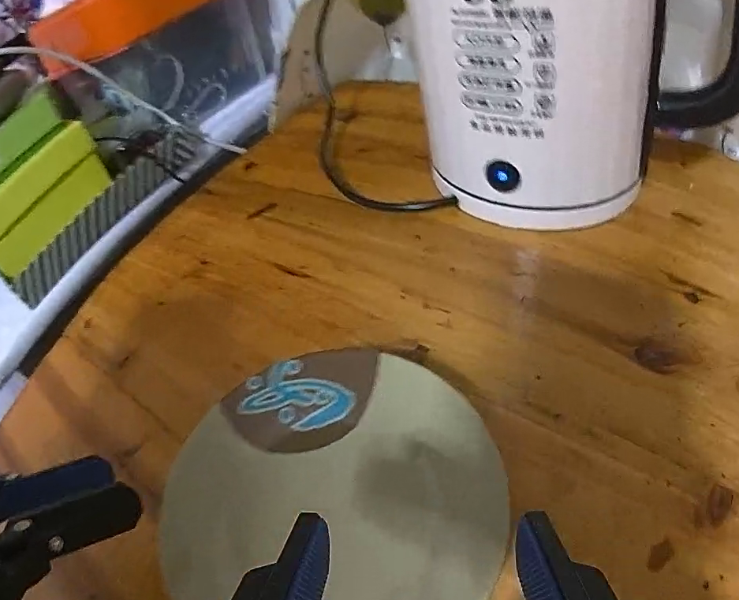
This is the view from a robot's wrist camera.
Q1. Tell me if the point at (472, 545) is farther away than the point at (177, 87). (Y/N)
A1. N

Q2. What distance is the point at (223, 576) from the camera at in inches? Digits only.
A2. 7

Q3. Which object has the greater depth, the point at (383, 572) or the point at (45, 316)?
A3. point at (45, 316)

Q4. camera to the point at (652, 268) distance pls
Answer in inches. Digits only.
A4. 9

Q5. depth of the point at (88, 537)
Answer in inches. Digits only.
A5. 5

